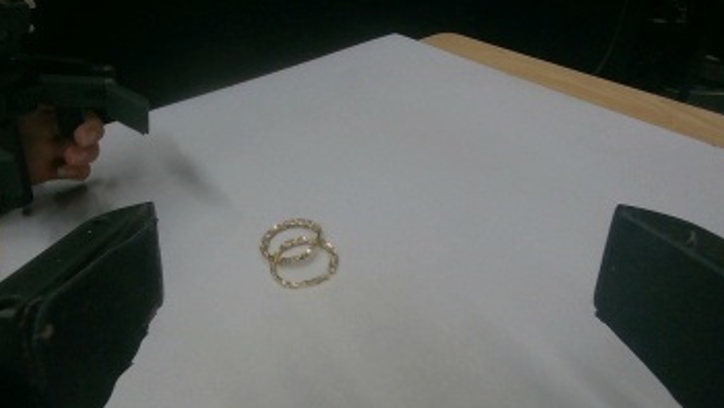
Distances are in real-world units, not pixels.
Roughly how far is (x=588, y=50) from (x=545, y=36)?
0.14m

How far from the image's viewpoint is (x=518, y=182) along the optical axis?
34.9 cm

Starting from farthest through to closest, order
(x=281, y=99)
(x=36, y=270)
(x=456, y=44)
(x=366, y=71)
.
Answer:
(x=456, y=44), (x=366, y=71), (x=281, y=99), (x=36, y=270)

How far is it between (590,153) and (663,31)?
156.0 cm

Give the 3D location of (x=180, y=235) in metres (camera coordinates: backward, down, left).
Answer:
(-0.321, 0.024, 0.134)

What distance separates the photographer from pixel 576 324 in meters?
0.25

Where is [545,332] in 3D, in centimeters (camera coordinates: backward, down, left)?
(-24.5, 6.8, -9.7)

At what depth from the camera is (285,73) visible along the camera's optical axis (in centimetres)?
54.7

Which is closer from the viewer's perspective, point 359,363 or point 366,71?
point 359,363

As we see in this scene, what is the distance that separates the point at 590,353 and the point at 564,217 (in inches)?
4.18

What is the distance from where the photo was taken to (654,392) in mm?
218

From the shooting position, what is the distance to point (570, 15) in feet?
4.28

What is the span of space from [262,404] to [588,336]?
6.72 inches

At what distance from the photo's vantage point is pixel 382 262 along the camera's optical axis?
0.956 feet

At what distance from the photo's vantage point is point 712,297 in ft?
0.24

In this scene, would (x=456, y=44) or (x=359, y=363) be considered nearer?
(x=359, y=363)

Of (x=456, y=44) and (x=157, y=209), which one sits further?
(x=456, y=44)

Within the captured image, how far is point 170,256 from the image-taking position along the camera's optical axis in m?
0.30

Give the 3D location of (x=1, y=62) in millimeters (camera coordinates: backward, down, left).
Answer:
(-277, -94, 239)

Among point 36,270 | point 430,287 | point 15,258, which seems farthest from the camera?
point 15,258

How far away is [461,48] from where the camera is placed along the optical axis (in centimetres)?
61.5

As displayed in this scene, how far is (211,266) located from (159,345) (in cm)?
6.2

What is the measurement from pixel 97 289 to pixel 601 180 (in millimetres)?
355
